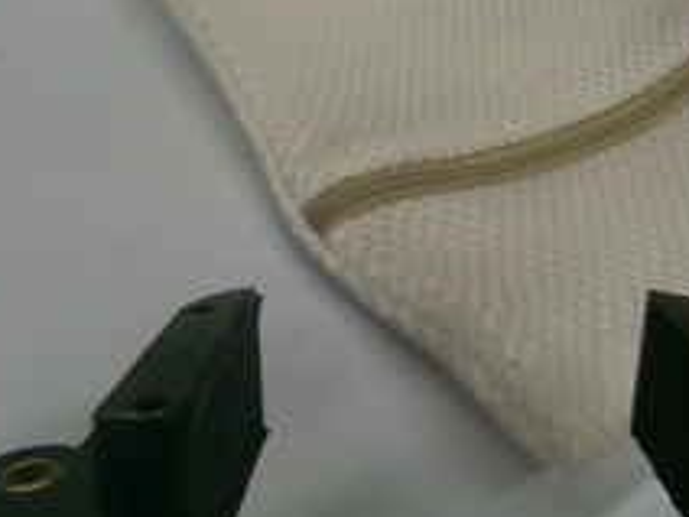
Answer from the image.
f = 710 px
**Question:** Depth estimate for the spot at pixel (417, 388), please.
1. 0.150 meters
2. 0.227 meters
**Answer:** 1.

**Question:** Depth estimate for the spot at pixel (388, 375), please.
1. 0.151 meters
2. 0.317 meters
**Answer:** 1.

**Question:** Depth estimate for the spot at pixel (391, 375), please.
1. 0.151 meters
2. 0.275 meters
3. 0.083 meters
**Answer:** 1.

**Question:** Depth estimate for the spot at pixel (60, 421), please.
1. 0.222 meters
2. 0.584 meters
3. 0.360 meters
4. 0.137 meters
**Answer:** 4.

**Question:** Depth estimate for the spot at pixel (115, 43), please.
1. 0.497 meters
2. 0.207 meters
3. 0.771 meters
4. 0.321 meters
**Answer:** 2.

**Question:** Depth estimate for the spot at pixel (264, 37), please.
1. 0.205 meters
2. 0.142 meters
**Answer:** 1.

